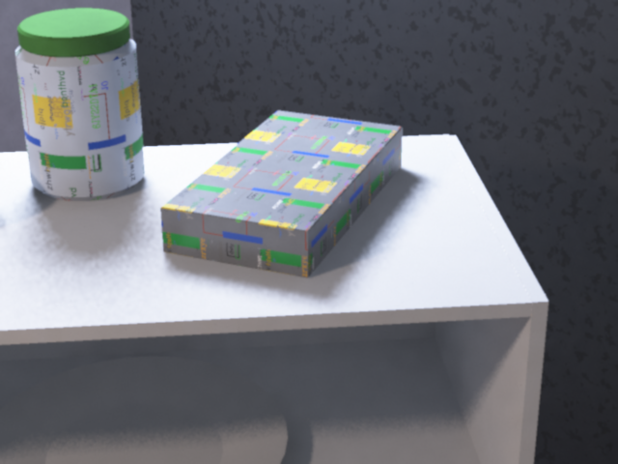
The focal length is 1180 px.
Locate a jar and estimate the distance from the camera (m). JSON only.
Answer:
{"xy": [80, 103], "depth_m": 0.848}

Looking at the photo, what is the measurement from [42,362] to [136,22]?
611 millimetres

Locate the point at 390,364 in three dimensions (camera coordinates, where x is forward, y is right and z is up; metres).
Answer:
(1.045, 0.072, -0.118)

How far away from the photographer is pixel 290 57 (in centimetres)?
135.9

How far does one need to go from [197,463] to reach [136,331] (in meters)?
0.22

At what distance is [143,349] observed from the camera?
1065mm

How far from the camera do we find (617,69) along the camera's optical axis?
3.549ft

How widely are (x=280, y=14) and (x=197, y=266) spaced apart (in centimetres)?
62.1

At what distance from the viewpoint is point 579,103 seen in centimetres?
112.1

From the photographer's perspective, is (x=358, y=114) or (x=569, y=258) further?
(x=358, y=114)

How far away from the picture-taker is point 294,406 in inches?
38.90

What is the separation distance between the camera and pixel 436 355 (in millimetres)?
1059

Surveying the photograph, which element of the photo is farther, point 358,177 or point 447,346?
point 447,346

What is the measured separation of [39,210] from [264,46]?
1.860 ft

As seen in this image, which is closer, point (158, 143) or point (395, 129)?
point (395, 129)

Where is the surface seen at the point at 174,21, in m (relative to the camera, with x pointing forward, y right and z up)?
(1.475, -0.169, 0.263)

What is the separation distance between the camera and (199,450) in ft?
3.04

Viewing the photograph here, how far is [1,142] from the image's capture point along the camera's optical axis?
4.29 m
